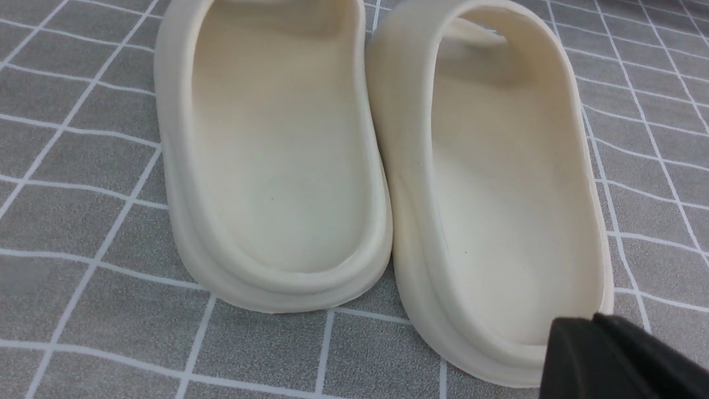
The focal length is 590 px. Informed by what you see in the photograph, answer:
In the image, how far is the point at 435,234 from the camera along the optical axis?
236 millimetres

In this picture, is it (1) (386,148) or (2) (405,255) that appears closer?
(2) (405,255)

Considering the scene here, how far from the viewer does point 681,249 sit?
308 millimetres

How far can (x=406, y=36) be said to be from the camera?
297 millimetres

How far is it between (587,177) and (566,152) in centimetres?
1.9

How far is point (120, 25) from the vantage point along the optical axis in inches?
14.18

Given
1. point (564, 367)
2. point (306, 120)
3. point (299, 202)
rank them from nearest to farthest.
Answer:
1. point (564, 367)
2. point (299, 202)
3. point (306, 120)

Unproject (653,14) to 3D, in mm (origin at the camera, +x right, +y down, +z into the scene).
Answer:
(266, -165, 531)

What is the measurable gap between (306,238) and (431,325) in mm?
61

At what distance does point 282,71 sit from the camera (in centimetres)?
32.0

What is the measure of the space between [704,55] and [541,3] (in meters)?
0.140

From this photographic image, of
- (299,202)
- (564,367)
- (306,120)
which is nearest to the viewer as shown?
(564,367)

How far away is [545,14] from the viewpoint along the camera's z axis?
48.8 cm

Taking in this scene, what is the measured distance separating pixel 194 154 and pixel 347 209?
0.066m

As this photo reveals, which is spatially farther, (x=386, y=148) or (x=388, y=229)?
(x=386, y=148)

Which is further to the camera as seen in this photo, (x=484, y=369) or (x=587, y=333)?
(x=484, y=369)

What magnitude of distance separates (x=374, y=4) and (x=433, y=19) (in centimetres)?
17.6

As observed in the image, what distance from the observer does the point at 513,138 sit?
1.045 ft

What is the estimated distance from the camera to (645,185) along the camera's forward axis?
1.130 feet

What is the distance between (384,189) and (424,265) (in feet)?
0.137

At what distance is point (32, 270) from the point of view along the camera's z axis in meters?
0.230

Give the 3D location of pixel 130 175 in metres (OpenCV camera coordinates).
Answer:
(-0.103, -0.011, 0.274)

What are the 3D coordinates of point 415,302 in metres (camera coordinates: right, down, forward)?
(0.024, 0.041, 0.234)
